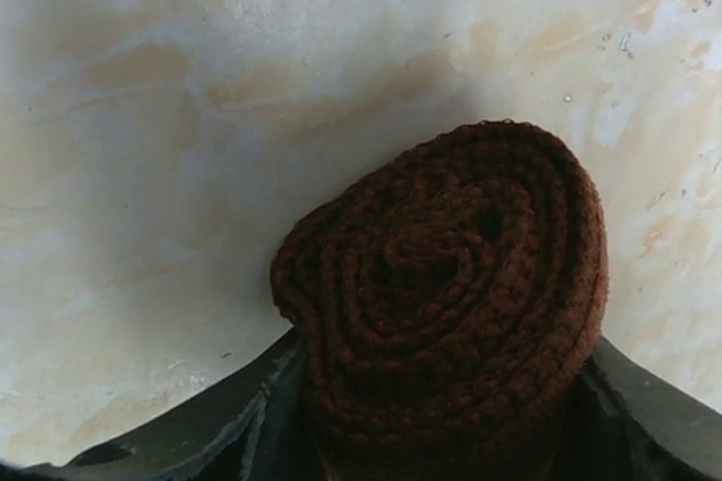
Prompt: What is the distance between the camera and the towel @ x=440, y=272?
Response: About 12.1 centimeters.

